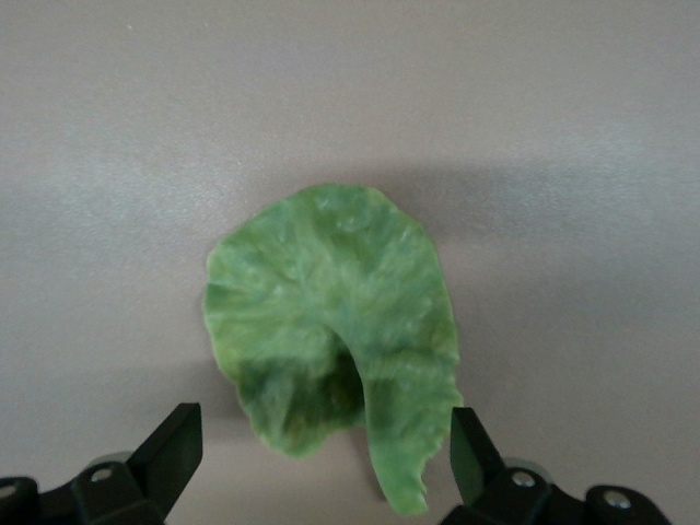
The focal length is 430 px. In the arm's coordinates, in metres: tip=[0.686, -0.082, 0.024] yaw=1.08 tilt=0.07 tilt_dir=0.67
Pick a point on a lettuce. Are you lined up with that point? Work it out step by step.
Lettuce: pixel (329, 340)
Where the gripper would land: (326, 401)
Offset right in the image ≈ 0.002 m
Offset up in the image ≈ 0.027 m
Image right, in the arm's axes = (cos(yaw), sin(yaw)) = (cos(1.08), sin(1.08)) = (0.471, 0.882)
Image up, in the arm's axes = (-sin(yaw), cos(yaw)) = (-0.882, 0.471)
Move = offset right * image right + offset up * image up = 0.002 * (0.471, 0.882) + 0.027 * (-0.882, 0.471) = (-0.023, 0.014) m
Goal = tip + move = (0.686, -0.082) + (-0.023, 0.014) = (0.663, -0.068) m
Distance to move = sqrt((-0.023)^2 + 0.014^2) = 0.027 m
Lined up (within 0.02 m)? 0.027 >= 0.02, so no
